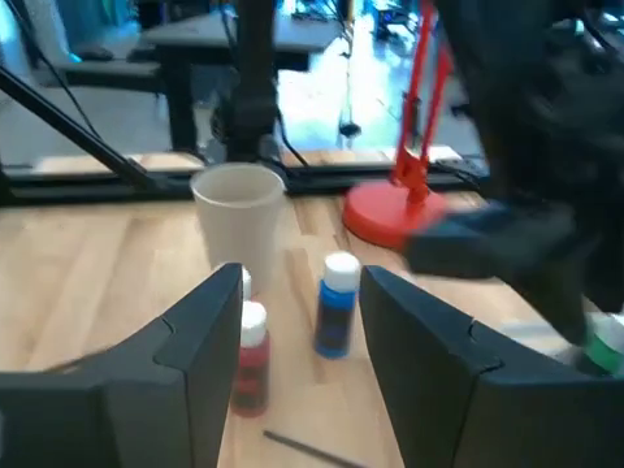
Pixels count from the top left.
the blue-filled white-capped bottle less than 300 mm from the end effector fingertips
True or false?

true

